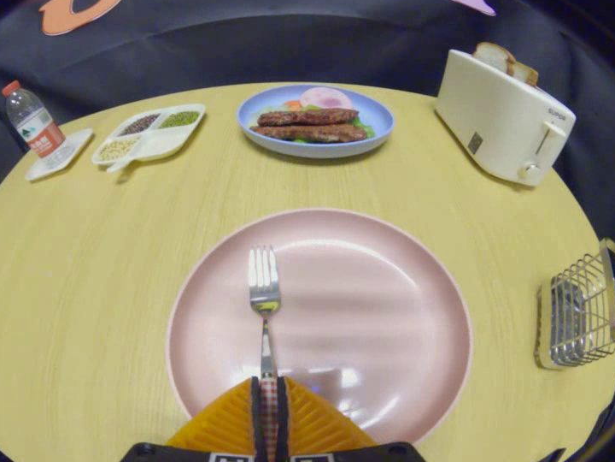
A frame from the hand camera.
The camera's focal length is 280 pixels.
The estimated depth of the point at (208, 177) from the camera is 29.1 cm.
The distance between the camera and the point at (202, 108) comes out to 37.9 cm.
The point at (148, 205) has a depth from the camera of 26.0 cm.
From the viewpoint of this photo, the point at (231, 405) is 9.4 cm away.
From the camera's viewpoint, the farther of the point at (252, 162) and the point at (244, 76) is the point at (244, 76).
From the point at (244, 76) to the point at (148, 205) it is 48.1 cm.
